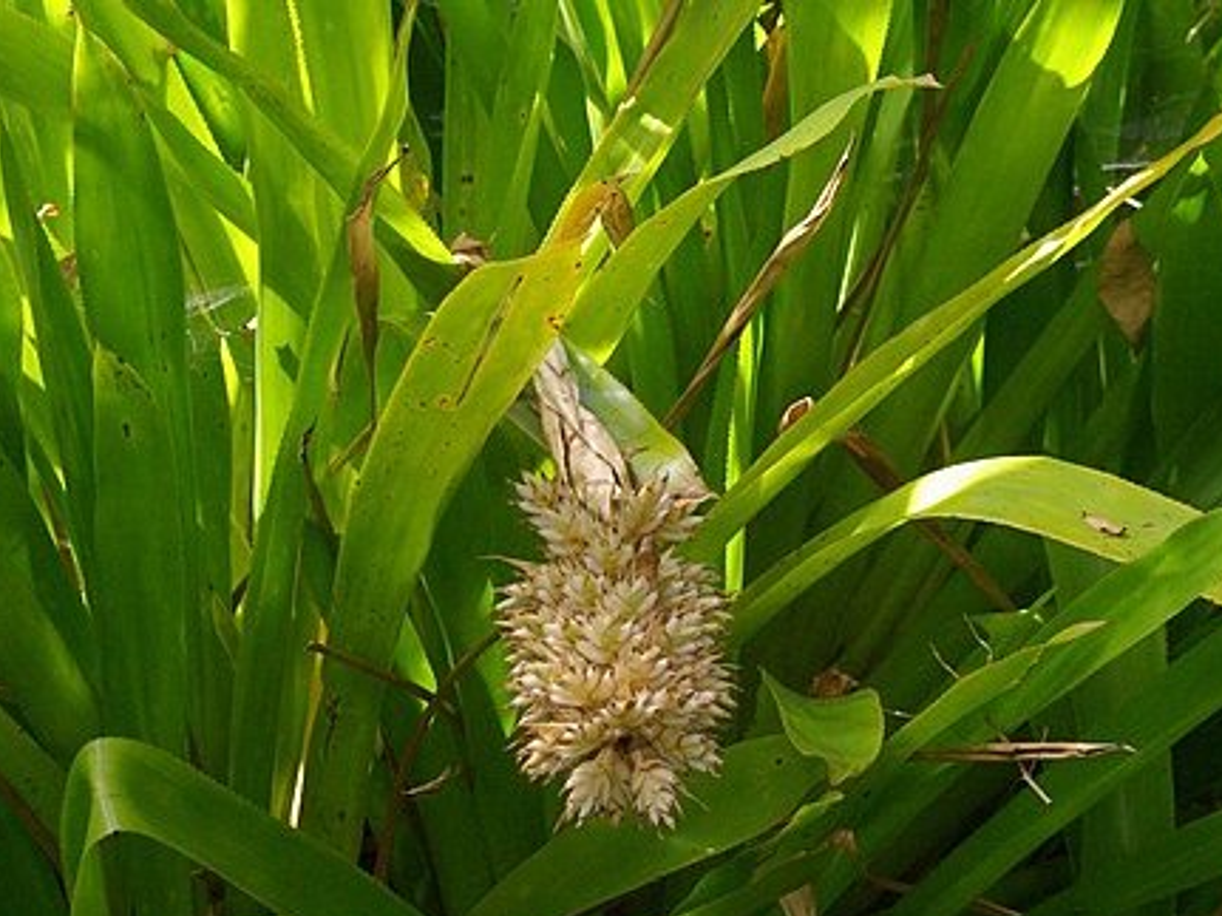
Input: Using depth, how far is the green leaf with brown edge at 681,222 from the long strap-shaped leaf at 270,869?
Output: 1.2 feet
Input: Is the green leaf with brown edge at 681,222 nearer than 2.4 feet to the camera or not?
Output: no
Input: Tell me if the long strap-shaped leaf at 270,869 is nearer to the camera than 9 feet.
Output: yes
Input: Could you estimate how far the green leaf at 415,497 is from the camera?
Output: 5.5 feet
